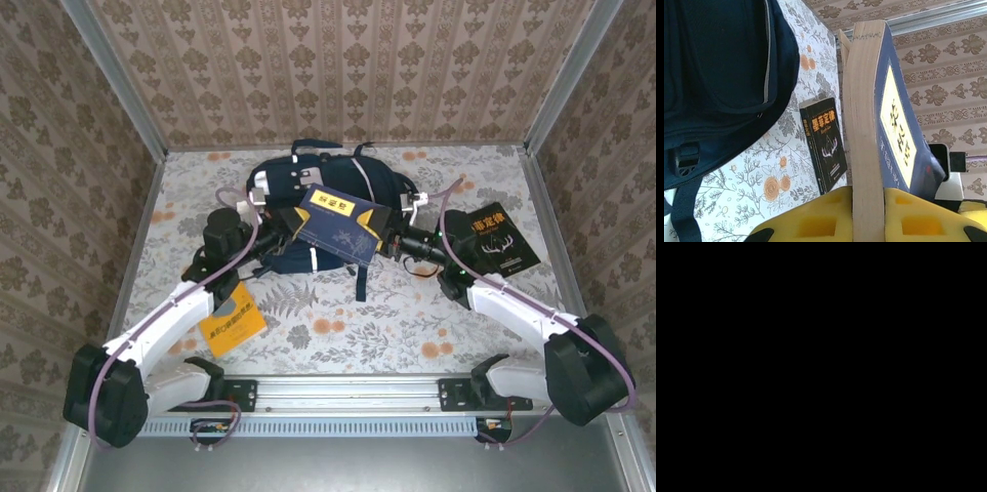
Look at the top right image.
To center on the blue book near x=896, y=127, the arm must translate right.
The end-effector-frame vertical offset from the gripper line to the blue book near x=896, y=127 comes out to 0.6 centimeters up.
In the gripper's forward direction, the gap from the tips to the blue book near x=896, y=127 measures 4.4 centimeters.
